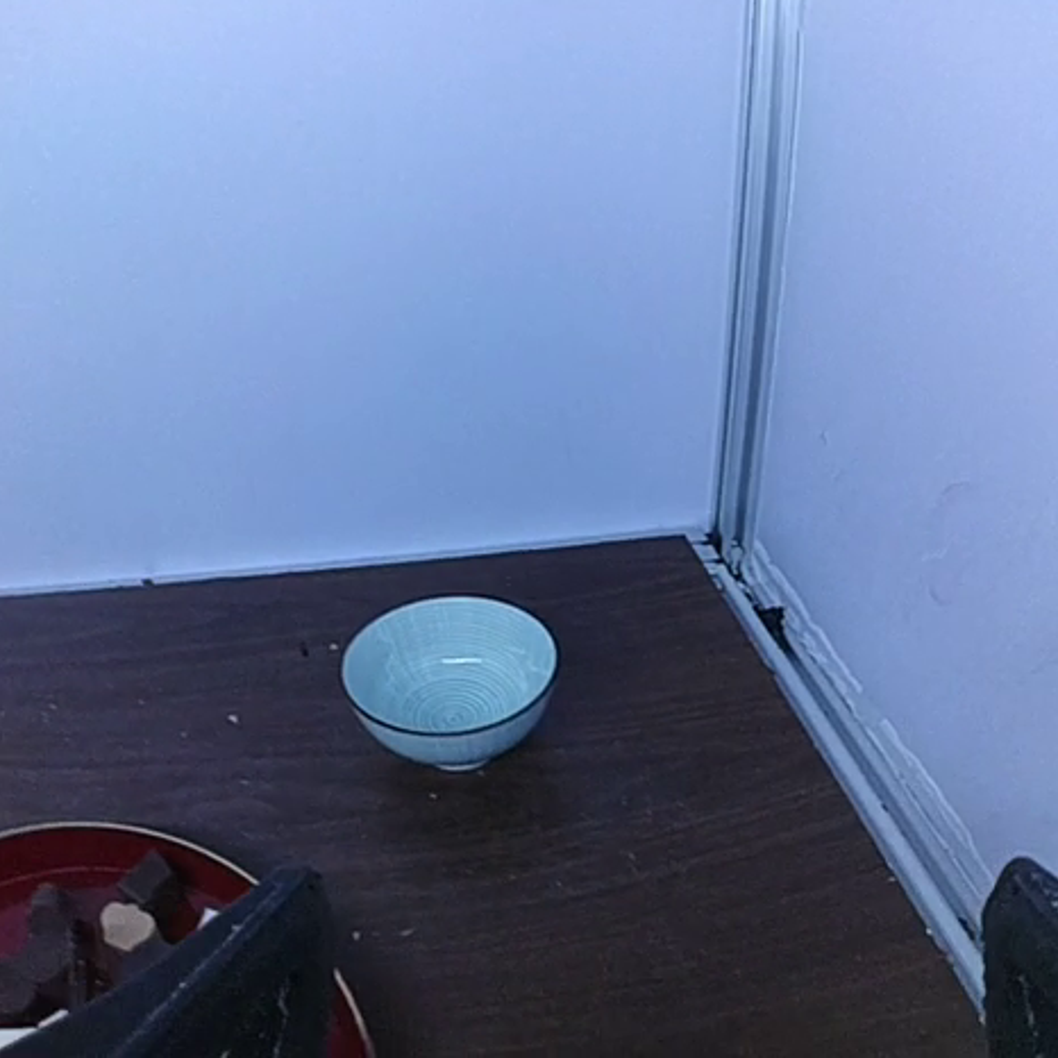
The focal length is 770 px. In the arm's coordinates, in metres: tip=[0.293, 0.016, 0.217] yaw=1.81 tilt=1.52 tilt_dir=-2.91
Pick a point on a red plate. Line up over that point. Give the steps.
Red plate: at (28, 854)
Going straight down, the gripper lands: below the image
Error right in the image ≈ -0.303 m
Error up in the image ≈ 0.106 m
Image right, in the arm's axes = (cos(yaw), sin(yaw)) = (cos(1.81), sin(1.81)) = (-0.237, 0.972)
Image up, in the arm's axes = (-sin(yaw), cos(yaw)) = (-0.972, -0.237)
Move = error right × image right + error up × image up = -0.303 × (-0.237, 0.972) + 0.106 × (-0.972, -0.237) = (-0.031, -0.320) m
New position = tip + move = (0.293, 0.016) + (-0.031, -0.320) = (0.262, -0.304) m
Distance to move = √((-0.031)² + (-0.320)²) = 0.321 m
Lined up before moving (within 0.02 m)? 0.321 ≥ 0.02, so no
